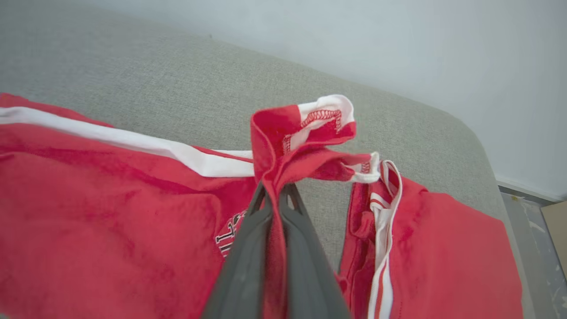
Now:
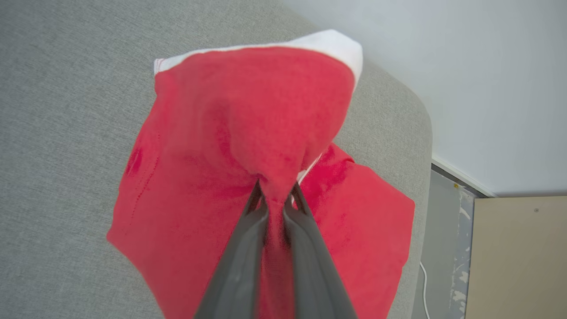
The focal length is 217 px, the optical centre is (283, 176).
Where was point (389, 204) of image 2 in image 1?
[482, 229]
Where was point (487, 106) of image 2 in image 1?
[523, 110]
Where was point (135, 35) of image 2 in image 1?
[200, 116]
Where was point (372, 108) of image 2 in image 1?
[420, 136]
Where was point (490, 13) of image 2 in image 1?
[499, 28]
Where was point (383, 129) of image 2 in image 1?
[438, 153]
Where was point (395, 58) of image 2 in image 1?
[416, 89]
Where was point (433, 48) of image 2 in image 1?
[452, 72]
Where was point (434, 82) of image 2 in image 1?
[461, 100]
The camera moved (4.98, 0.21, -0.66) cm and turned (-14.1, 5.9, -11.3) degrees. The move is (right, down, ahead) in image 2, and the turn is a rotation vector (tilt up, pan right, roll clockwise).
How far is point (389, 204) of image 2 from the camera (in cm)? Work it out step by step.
Same point in image 1: (482, 229)
Lens distortion: too large to triangulate
Estimated depth ≈ 26.5 cm
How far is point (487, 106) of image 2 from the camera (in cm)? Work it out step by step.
Same point in image 1: (523, 110)
Lens distortion: too large to triangulate
Estimated depth ≈ 47.2 cm
